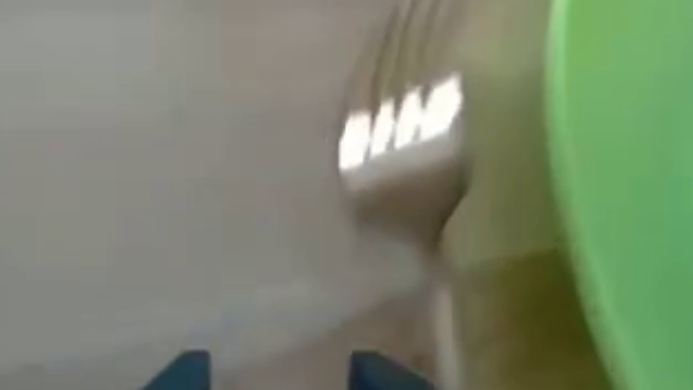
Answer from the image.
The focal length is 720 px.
I need to know which of pixel [34, 311] and pixel [634, 178] is farther from the camera. Use a full sentence.
Out of pixel [34, 311] and pixel [634, 178], the one further from the camera is pixel [634, 178].
Estimate depth: pixel [295, 12]. Use a full sentence.
The depth at pixel [295, 12] is 0.164 meters.
I want to know how far pixel [264, 227] is from the camera. Use a full sentence.
Seen from the camera, pixel [264, 227] lies at a depth of 0.142 meters.
How far does pixel [45, 140] lie from the point of view of this shot? Use a full sentence.
Pixel [45, 140] sits 0.125 meters from the camera.
